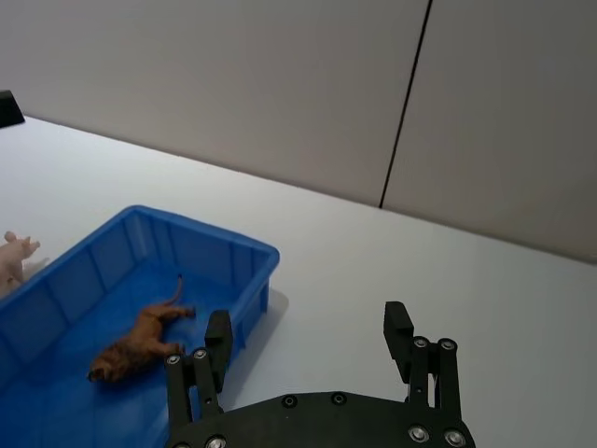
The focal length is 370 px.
> Q: distance between the spot at pixel (179, 430) and the spot at pixel (121, 109)? Give it in inches. Digits only.
25.4
> How far from the camera would you say the spot at pixel (351, 333) is? Give it in inches. Digits only.
14.5
> Estimate how far from the lens the spot at pixel (239, 28) is. Give it in inches. Digits only.
19.0
> How much more distant from the viewpoint is the spot at pixel (494, 72) than the spot at pixel (179, 430)? Give it in inches. Digits only.
11.6
> Report the depth value at the spot at pixel (524, 127). Give it in inches. Digits only.
16.6
> Give the depth of the spot at pixel (121, 109) relative to the camera. Give it in inches. Digits only.
24.9
> Is distance camera to the spot at pixel (466, 357) smaller than 30 inches? Return a boolean.
true
> Could you work out the distance between the spot at pixel (466, 357) and the spot at pixel (239, 28)? Give it in inches. Digits only.
18.7
